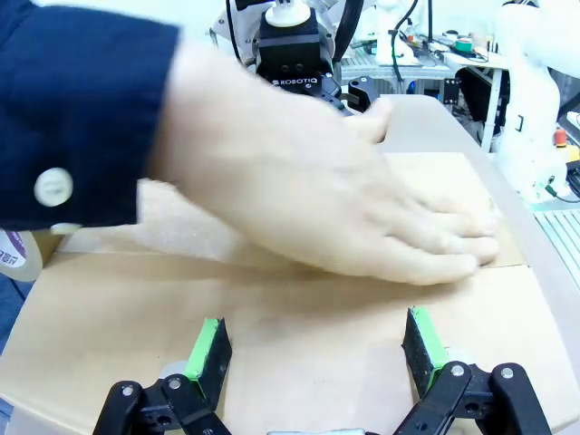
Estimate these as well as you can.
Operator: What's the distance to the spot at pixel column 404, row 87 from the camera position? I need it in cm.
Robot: 141.5 centimetres
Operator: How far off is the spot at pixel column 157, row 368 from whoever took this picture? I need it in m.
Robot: 0.139 metres
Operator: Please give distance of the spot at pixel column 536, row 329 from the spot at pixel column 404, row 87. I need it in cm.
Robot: 151.9 centimetres
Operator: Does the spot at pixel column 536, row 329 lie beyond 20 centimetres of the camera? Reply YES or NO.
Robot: NO
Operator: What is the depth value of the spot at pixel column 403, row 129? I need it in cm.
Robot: 54.0 centimetres
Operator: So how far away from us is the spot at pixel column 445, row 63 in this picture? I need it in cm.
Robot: 137.1 centimetres
